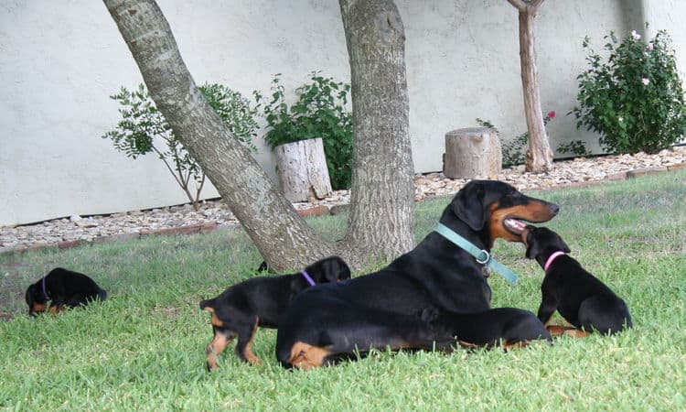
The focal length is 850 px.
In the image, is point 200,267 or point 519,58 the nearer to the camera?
point 200,267

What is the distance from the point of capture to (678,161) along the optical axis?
1255 centimetres

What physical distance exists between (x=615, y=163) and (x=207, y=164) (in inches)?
338

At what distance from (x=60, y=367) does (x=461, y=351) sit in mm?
2305

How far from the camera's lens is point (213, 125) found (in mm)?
6355

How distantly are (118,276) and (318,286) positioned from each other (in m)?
3.75

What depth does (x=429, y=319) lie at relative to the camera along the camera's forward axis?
4387 mm

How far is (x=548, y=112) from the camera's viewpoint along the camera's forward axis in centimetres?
1476

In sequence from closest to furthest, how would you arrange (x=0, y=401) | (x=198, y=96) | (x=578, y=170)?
(x=0, y=401)
(x=198, y=96)
(x=578, y=170)

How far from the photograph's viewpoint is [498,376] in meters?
3.69

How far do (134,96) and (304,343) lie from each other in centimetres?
836

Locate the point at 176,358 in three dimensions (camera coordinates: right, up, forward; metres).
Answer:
(-0.93, -0.85, 4.73)

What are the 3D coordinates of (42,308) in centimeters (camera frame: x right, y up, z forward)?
(-232, -79, 655)

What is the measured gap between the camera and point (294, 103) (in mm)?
13367

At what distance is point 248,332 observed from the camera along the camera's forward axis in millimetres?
4645

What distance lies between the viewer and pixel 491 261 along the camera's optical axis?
188 inches

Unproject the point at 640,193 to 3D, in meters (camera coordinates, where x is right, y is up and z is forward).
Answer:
(3.40, 0.14, 9.67)

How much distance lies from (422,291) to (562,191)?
21.8 ft

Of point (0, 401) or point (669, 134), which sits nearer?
point (0, 401)

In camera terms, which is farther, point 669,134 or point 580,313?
point 669,134

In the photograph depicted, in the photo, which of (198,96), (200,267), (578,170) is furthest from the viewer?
(578,170)

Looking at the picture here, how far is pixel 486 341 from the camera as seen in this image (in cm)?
424

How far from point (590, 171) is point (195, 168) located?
5.76 m
